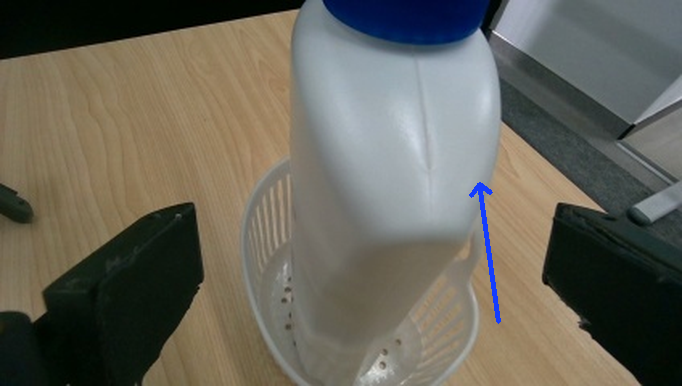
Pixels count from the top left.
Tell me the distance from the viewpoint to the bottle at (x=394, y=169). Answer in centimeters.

6.6

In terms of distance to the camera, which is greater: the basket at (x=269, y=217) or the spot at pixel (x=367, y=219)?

basket at (x=269, y=217)

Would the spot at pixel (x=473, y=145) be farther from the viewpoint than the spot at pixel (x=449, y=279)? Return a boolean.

False

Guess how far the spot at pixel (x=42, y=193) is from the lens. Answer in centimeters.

28.2

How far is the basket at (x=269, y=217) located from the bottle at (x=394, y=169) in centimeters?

15.5

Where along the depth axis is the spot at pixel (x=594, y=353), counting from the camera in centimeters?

24.4

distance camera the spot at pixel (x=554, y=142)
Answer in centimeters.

128.9

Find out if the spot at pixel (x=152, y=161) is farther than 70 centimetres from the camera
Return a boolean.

False

